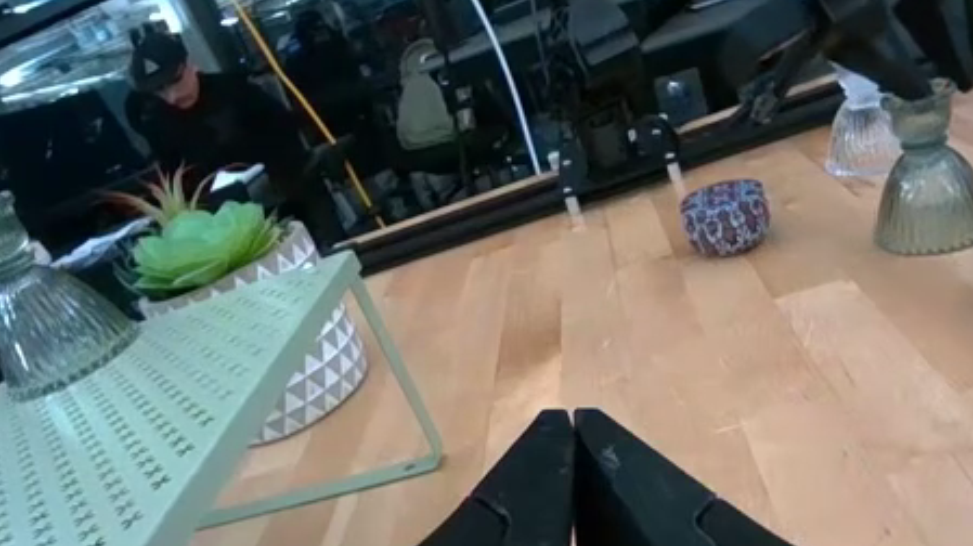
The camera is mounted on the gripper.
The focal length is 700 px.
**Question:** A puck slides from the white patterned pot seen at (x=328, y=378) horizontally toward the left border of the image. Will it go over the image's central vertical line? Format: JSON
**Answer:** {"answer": "no"}

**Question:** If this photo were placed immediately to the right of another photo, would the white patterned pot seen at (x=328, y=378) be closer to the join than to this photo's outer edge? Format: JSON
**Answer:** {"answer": "yes"}

